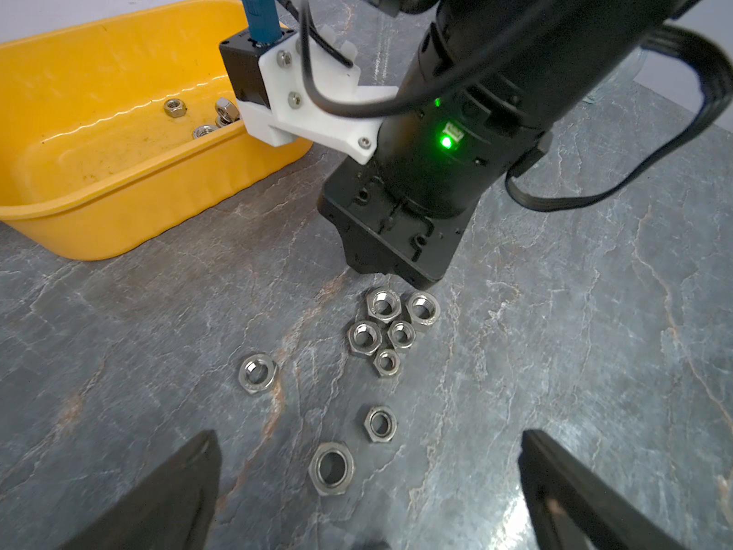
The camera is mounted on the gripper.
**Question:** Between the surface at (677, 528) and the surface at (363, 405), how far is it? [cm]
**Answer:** 19.5

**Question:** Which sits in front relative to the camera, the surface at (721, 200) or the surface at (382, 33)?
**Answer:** surface at (721, 200)

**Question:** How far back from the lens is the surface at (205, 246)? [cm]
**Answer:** 23.5

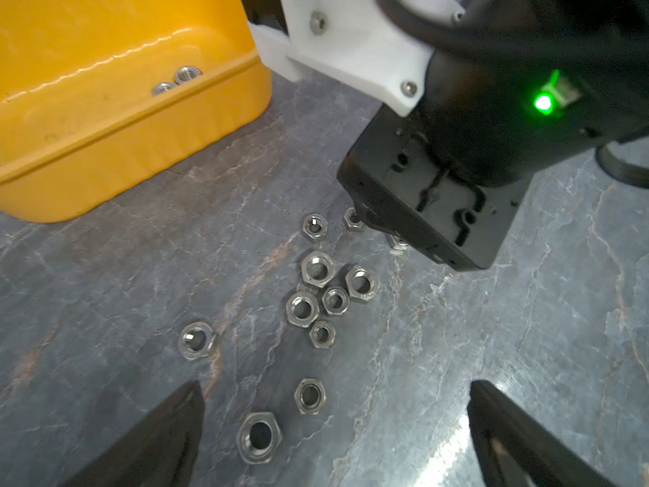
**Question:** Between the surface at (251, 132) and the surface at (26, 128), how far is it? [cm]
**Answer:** 18.5

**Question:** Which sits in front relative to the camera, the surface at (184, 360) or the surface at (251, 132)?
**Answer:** surface at (184, 360)

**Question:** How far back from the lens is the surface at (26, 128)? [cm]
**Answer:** 23.7

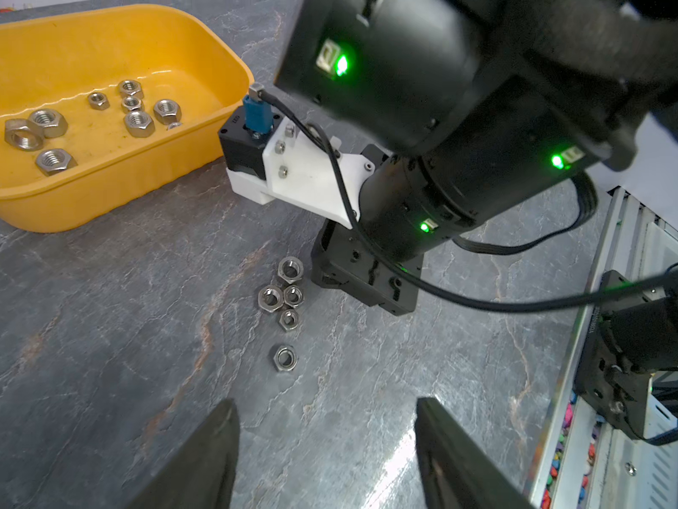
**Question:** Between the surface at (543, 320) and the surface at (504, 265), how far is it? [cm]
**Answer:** 6.9

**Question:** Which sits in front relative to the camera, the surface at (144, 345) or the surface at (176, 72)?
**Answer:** surface at (144, 345)

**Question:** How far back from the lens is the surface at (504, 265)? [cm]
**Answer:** 36.0

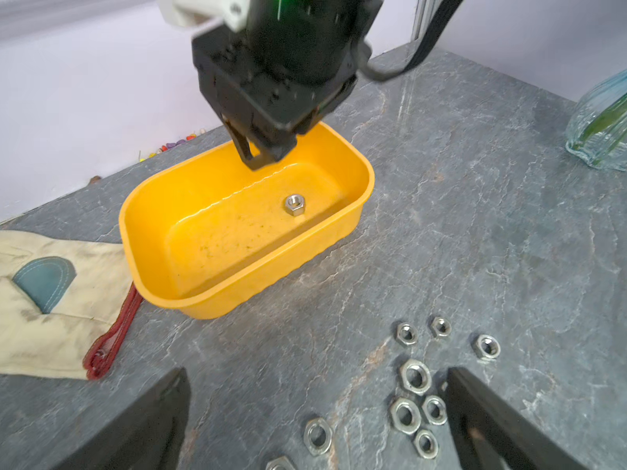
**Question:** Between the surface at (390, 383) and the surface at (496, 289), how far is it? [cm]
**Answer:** 14.3

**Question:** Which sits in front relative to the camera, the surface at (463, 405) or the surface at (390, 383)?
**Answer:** surface at (463, 405)

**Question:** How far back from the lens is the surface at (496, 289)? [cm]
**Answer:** 27.0

